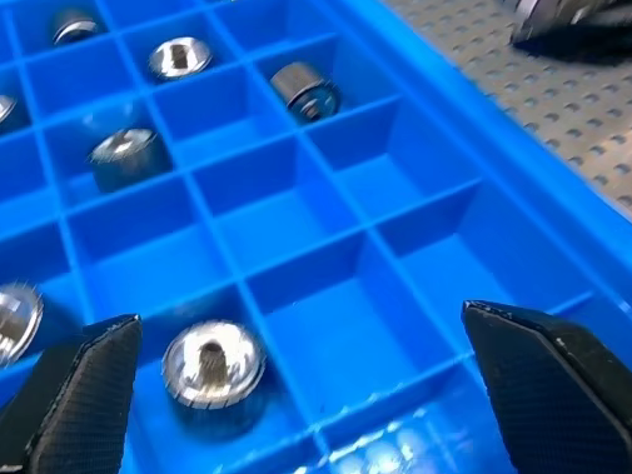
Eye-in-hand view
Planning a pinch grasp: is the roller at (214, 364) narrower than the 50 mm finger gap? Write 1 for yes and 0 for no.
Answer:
1
